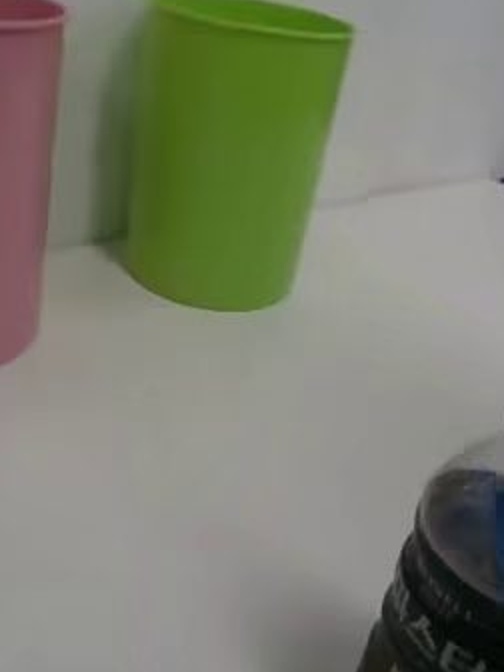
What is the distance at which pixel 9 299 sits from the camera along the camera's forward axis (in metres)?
0.494

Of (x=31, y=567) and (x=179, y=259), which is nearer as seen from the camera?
(x=31, y=567)

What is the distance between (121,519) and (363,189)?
0.596 m

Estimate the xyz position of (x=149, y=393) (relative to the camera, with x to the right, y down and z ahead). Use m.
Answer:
(-0.069, 0.037, 0.522)

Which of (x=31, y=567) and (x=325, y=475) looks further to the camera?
(x=325, y=475)

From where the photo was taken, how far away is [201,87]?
0.550 meters

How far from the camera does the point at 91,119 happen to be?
636 mm

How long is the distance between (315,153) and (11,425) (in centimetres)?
30.8

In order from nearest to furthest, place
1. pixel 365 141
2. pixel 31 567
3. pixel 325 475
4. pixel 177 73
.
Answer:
pixel 31 567 → pixel 325 475 → pixel 177 73 → pixel 365 141

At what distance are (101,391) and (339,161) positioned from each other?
0.457m

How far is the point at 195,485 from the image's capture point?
17.78 inches

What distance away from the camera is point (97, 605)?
36.7cm

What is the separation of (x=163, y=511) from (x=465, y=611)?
0.205m

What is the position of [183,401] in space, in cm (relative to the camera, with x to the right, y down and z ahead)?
(-4.6, 4.2, 52.0)

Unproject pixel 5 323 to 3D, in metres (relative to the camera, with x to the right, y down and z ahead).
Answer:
(-0.160, -0.009, 0.499)

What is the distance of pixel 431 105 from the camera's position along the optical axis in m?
0.913

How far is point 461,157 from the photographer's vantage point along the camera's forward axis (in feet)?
3.310

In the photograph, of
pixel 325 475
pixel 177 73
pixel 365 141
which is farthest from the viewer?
pixel 365 141

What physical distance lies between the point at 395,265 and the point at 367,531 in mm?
384

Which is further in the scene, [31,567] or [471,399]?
[471,399]

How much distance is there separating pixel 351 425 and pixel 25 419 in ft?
0.692

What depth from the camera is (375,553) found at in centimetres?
42.8

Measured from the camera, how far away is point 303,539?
428 mm
